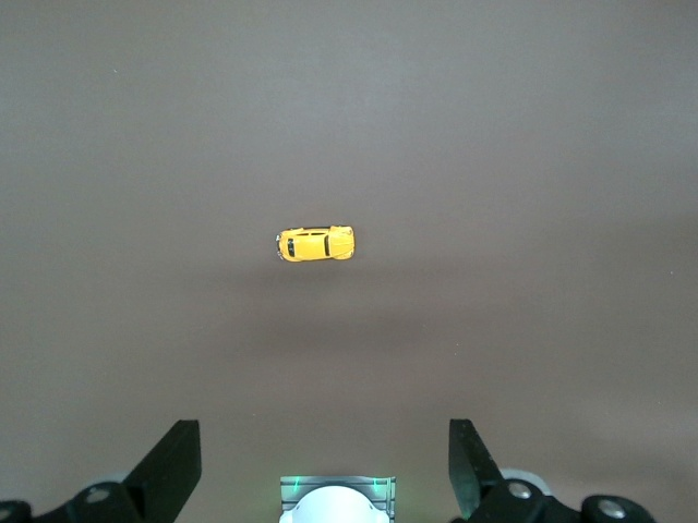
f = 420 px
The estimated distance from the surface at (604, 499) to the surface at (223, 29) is 61.7 centimeters.
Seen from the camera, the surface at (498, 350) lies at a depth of 66.0 centimeters.
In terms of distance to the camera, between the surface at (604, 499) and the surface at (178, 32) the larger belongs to the surface at (178, 32).
